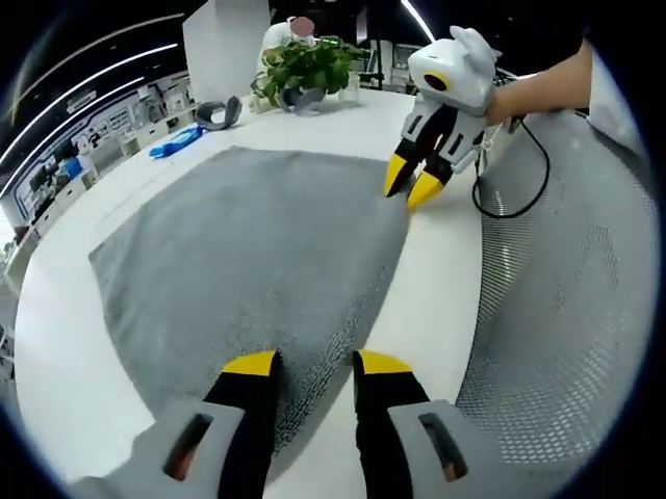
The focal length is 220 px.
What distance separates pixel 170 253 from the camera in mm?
183

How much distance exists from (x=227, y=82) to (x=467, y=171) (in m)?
3.266

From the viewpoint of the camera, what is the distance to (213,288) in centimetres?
15.4

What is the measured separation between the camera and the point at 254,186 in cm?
25.8

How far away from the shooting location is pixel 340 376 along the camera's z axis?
0.112 meters

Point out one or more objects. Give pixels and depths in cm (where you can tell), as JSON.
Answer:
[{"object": "grey mesh chair", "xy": [562, 312]}, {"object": "potted plant", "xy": [307, 68], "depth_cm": 52.3}, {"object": "grey towel", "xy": [250, 239], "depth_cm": 19.0}, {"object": "black cable", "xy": [503, 216]}, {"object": "white table", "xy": [437, 281], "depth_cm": 15.5}]

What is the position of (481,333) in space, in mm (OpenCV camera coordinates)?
(113, 58, 122)

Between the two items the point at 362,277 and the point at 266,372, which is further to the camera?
the point at 362,277

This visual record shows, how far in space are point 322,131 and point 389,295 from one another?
1.331 feet

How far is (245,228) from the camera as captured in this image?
0.201 meters

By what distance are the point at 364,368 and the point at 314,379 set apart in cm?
3.5

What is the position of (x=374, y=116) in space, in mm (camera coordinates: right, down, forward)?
(144, -398, 547)

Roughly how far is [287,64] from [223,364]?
0.794 m

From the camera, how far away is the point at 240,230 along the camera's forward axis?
200mm

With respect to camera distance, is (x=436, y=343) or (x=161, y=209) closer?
(x=436, y=343)

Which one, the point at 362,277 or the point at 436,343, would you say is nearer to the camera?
the point at 436,343

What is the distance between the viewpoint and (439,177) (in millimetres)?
185

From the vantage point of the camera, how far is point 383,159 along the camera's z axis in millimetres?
308
